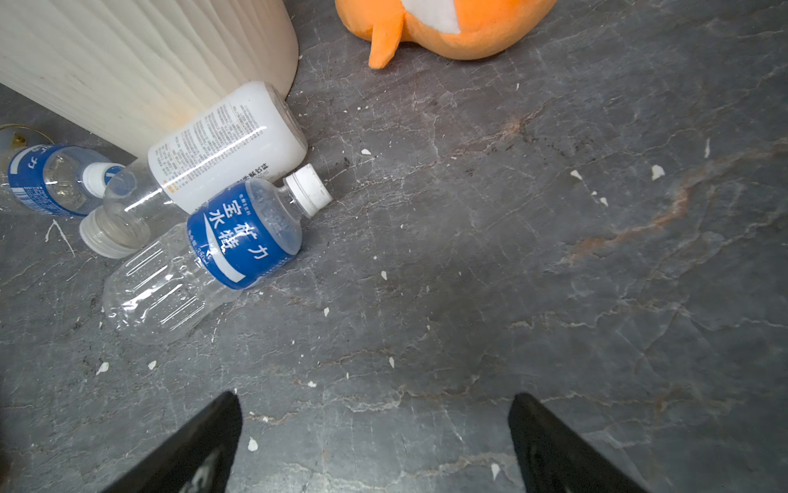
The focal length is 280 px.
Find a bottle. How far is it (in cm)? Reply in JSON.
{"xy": [239, 237], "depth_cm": 17.6}
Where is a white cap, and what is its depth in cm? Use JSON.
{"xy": [305, 183], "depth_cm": 19.1}
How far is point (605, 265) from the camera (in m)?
0.175
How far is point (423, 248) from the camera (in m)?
0.205
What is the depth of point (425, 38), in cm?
21.6
